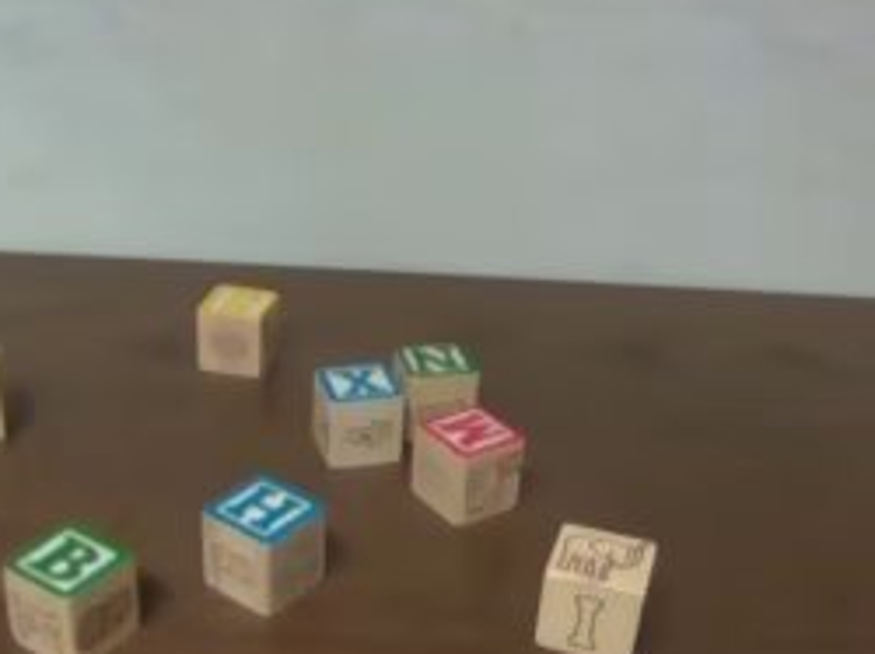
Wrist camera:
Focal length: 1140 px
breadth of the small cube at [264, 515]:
0.039 meters.
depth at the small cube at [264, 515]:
0.367 meters.
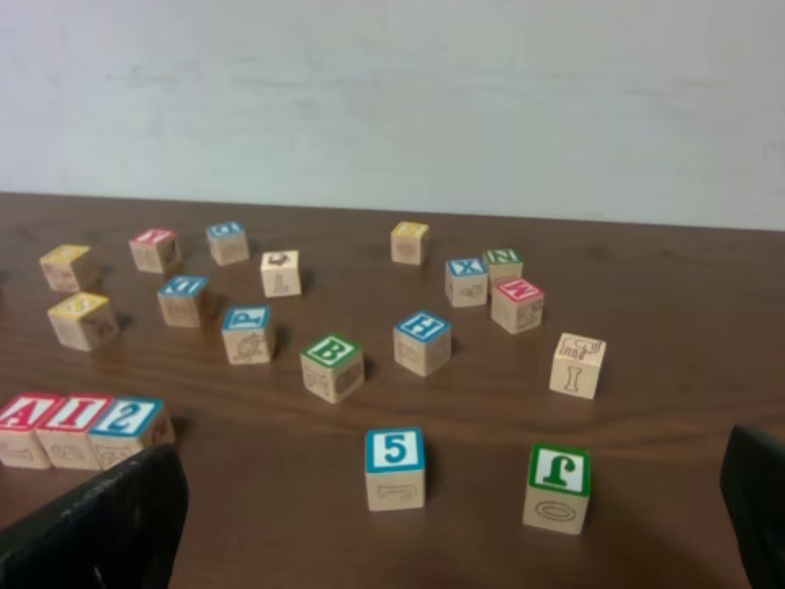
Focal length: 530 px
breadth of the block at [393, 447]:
0.028 meters.
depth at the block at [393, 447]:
0.278 meters.
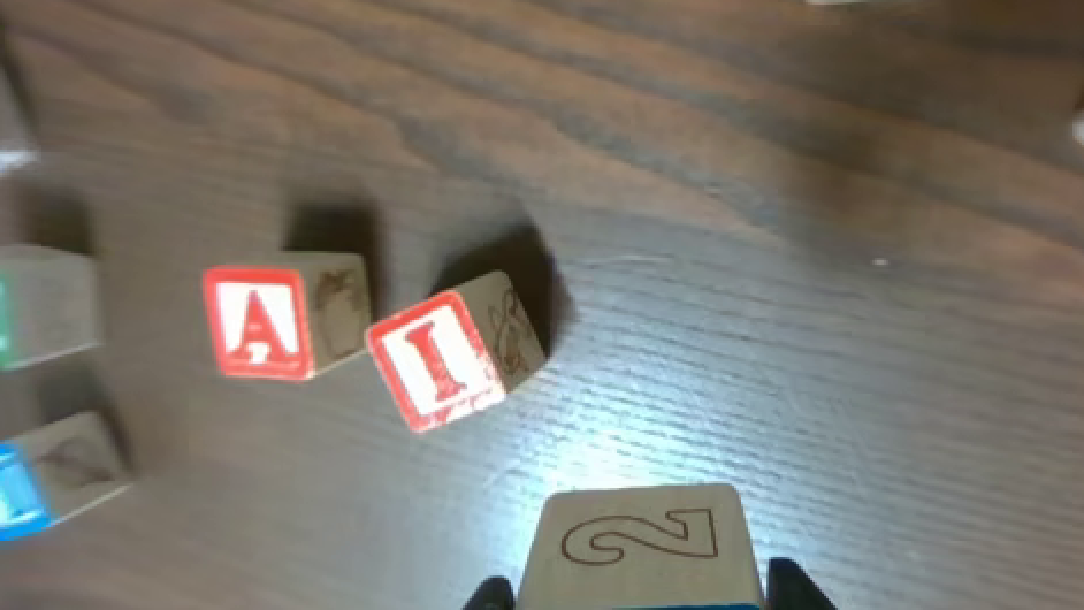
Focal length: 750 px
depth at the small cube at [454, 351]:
0.181 meters.
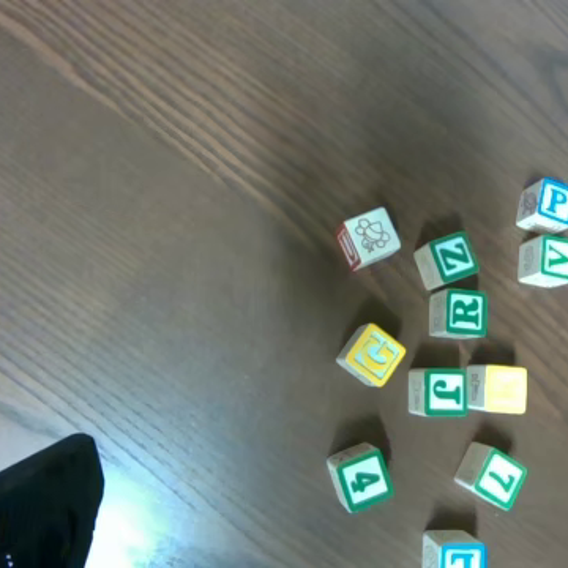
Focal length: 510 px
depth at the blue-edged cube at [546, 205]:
0.369 meters.
